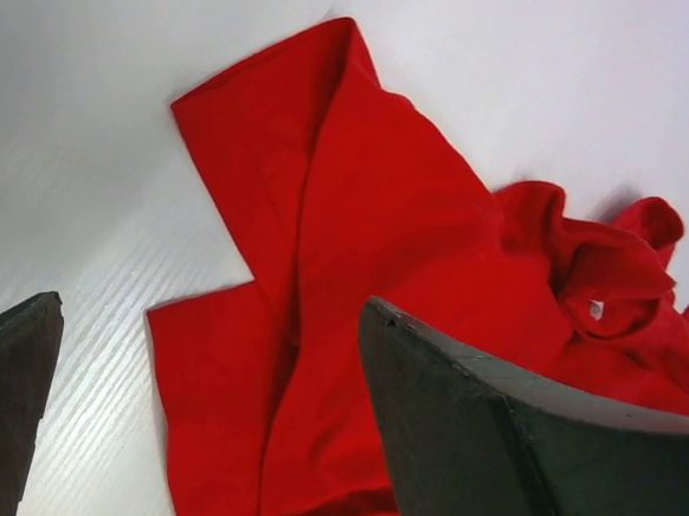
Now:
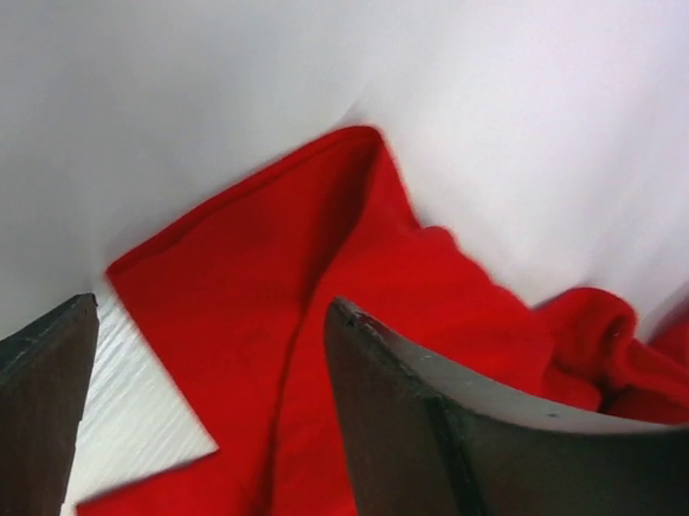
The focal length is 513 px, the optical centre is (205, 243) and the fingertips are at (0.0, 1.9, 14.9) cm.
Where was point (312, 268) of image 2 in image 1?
[312, 121]
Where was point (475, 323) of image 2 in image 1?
[441, 184]
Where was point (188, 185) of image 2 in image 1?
[220, 51]
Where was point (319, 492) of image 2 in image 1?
[335, 317]
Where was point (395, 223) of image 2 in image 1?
[367, 85]
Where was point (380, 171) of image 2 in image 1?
[355, 48]
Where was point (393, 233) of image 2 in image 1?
[368, 88]
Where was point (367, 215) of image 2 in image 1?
[347, 79]
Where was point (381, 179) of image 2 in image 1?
[356, 54]
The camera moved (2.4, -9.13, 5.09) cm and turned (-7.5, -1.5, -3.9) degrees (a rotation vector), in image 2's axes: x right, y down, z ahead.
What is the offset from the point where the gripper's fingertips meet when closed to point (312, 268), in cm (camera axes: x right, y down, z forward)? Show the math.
Match in image 1: (312, 121)
Lens distortion: small
With the camera's turn undone = (312, 121) rotated by (7.5, 1.5, 3.9) degrees = (342, 55)
Parallax in y = 55 - 268 = -213 px
Pixels from centre = 55 - 243 = -188 px
Depth = (focal length × move down - pixels from centre × move ahead) / parallax = (513 × (-9.13) - (-188) × 5.09) / (-213) = (-4683.69 - (-956.92)) / (-213) = -3726.77 / (-213) = 17.5 cm
Right of the camera = (x - centre x) × depth / focal length = (312 - 205) × 17.5 / 513 = 3.7 cm
Down from the camera = (y - centre y) × depth / focal length = (268 - 243) × 17.5 / 513 = 0.9 cm
Offset = (right, down, depth) - fingertips = (3.7, 0.9, 17.5) - (0.0, 1.9, 14.9) = (3.7, -1.0, 2.6) cm
Would the fingertips close on that exact spot? no
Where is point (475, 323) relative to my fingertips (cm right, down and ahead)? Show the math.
Match in image 1: (441, 184)
Lens distortion: small
With the camera's turn undone = (441, 184) rotated by (7.5, 1.5, 3.9) degrees = (469, 131)
Parallax in y = 131 - 323 = -192 px
Pixels from centre = 131 - 243 = -112 px
Depth = (focal length × move down - pixels from centre × move ahead) / parallax = (513 × (-9.13) - (-112) × 5.09) / (-192) = (-4683.69 - (-570.08)) / (-192) = -4113.61 / (-192) = 21.4 cm
Right of the camera ≈ 11.4 cm
Down from the camera ≈ 3.4 cm
Offset = (right, down, depth) - fingertips = (11.4, 3.4, 21.4) - (0.0, 1.9, 14.9) = (11.4, 1.5, 6.5) cm
Would the fingertips close on that exact spot? no
